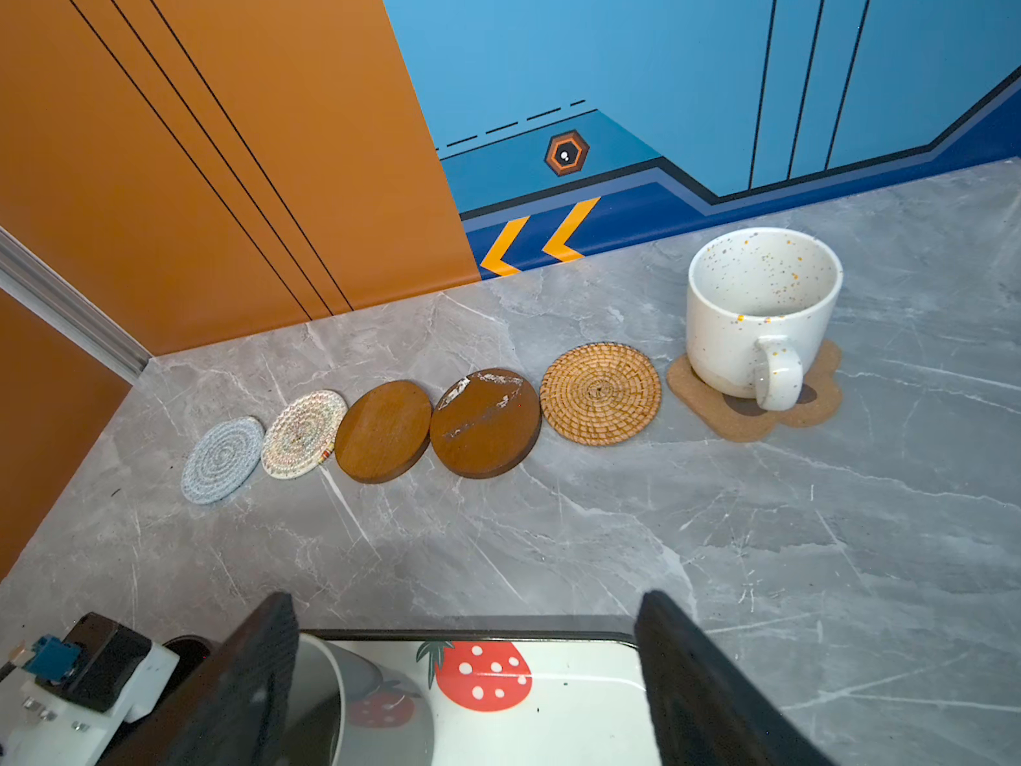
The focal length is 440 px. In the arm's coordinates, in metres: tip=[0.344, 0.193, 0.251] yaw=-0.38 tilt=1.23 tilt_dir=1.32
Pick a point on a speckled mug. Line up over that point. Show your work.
Speckled mug: pixel (766, 275)
Spot straight below the gripper: (600, 727)
Gap right in the picture ≈ 0.187 m
Gap up in the picture ≈ 0.252 m
Picture right, in the arm's axes = (cos(yaw), sin(yaw)) = (cos(-0.38), sin(-0.38)) = (0.929, -0.371)
Picture up, in the arm's axes = (-sin(yaw), cos(yaw)) = (0.371, 0.929)
Move = gap right × picture right + gap up × picture up = 0.187 × (0.929, -0.371) + 0.252 × (0.371, 0.929) = (0.267, 0.165) m
Goal = tip + move = (0.344, 0.193) + (0.267, 0.165) = (0.611, 0.358) m
Length of the move = √(0.267² + 0.165²) = 0.314 m
Already lined up (within 0.02 m)? 0.314 ≥ 0.02, so no
